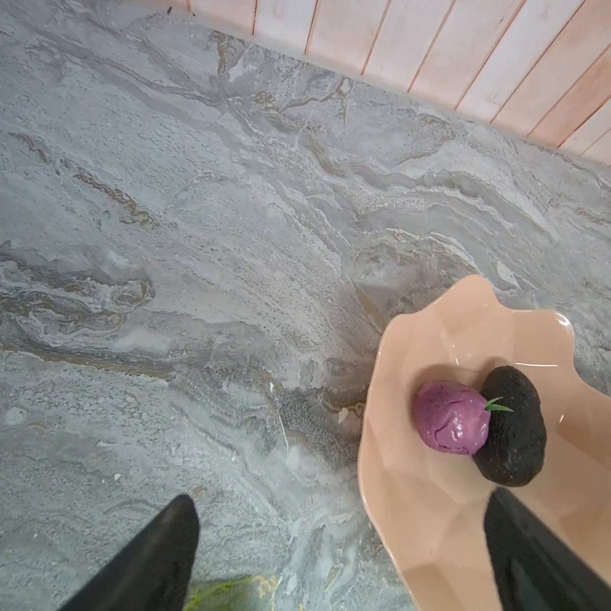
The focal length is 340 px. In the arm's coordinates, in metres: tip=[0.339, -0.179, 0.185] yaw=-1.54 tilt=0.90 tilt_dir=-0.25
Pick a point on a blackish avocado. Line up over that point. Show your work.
Blackish avocado: pixel (508, 459)
Where the gripper would land: (258, 486)
Offset right in the image ≈ 0.178 m
Offset up in the image ≈ 0.014 m
Image right, in the arm's axes = (cos(yaw), sin(yaw)) = (cos(-1.54), sin(-1.54)) = (0.031, -1.000)
Image up, in the arm's axes = (-sin(yaw), cos(yaw)) = (1.000, 0.031)
Move = offset right × image right + offset up × image up = 0.178 × (0.031, -1.000) + 0.014 × (1.000, 0.031) = (0.020, -0.178) m
Target = tip + move = (0.339, -0.179) + (0.020, -0.178) = (0.359, -0.357) m
Length of the move = √(0.020² + (-0.178)²) = 0.179 m
Lined up before the move (within 0.02 m)? 0.179 ≥ 0.02, so no
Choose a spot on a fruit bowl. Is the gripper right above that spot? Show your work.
Fruit bowl: pixel (427, 491)
Where the gripper would land: (258, 486)
Offset right in the image ≈ 0.131 m
Offset up in the image ≈ -0.007 m
Image right, in the arm's axes = (cos(yaw), sin(yaw)) = (cos(-1.54), sin(-1.54)) = (0.031, -1.000)
Image up, in the arm's axes = (-sin(yaw), cos(yaw)) = (1.000, 0.031)
Move = offset right × image right + offset up × image up = 0.131 × (0.031, -1.000) + (-0.007) × (1.000, 0.031) = (-0.003, -0.131) m
Target = tip + move = (0.339, -0.179) + (-0.003, -0.131) = (0.336, -0.310) m
Length of the move = √((-0.003)² + (-0.131)²) = 0.131 m
Lined up (within 0.02 m)? 0.131 ≥ 0.02, so no
